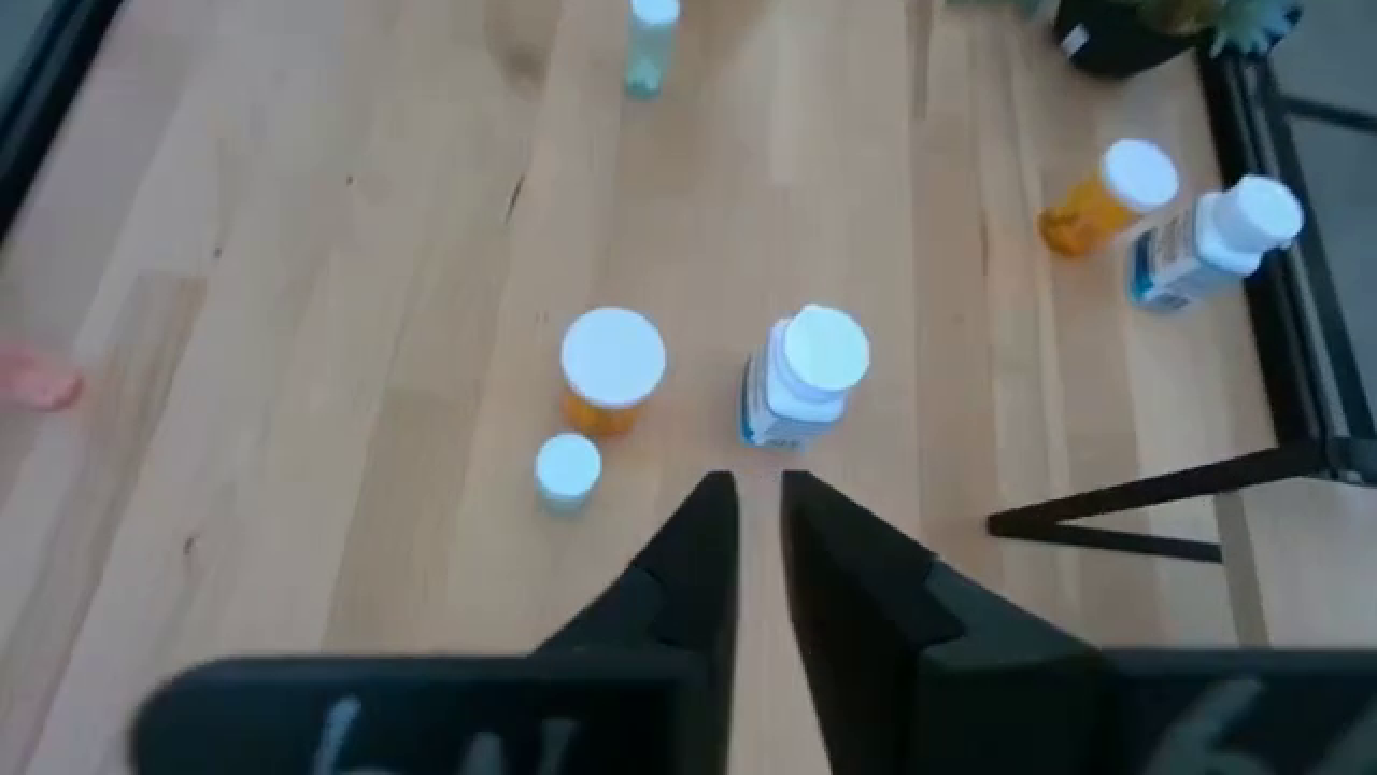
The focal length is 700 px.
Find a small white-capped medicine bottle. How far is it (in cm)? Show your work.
Location: (566, 459)
Endpoints: (541, 495), (592, 443)
Span in the image = sqrt((592 - 541)^2 + (495 - 443)^2) = 73 px
True span: about 3.0 cm
Distance = focal length * true span / span in the image = 700 * 3.0 / 73 = 28.8 cm
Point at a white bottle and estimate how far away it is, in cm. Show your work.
Location: (1197, 255)
Endpoints: (1188, 210), (1236, 281)
Span in the image = sqrt((1236 - 1188)^2 + (281 - 210)^2) = 86 px
True span: about 4.9 cm
Distance = focal length * true span / span in the image = 700 * 4.9 / 86 = 39.9 cm
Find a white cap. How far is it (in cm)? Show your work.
Location: (614, 345)
Endpoints: (562, 358), (665, 358)
Span in the image = 665 - 562 = 103 px
True span: about 4.4 cm
Distance = focal length * true span / span in the image = 700 * 4.4 / 103 = 29.9 cm
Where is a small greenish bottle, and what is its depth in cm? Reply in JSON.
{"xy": [657, 33], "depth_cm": 38.4}
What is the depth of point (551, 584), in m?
0.328
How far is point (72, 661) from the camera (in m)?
0.284
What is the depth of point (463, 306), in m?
0.366
